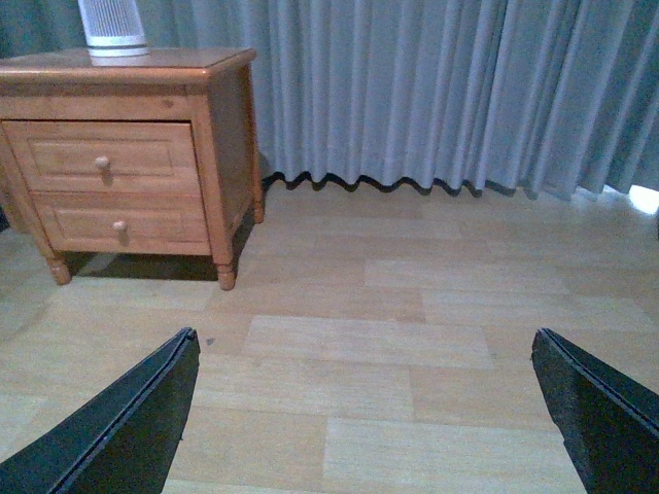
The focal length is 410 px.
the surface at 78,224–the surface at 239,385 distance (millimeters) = 507
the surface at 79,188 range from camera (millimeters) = 846
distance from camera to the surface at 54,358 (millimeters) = 811
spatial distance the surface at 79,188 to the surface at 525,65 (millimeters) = 1177
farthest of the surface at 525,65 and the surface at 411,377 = surface at 525,65
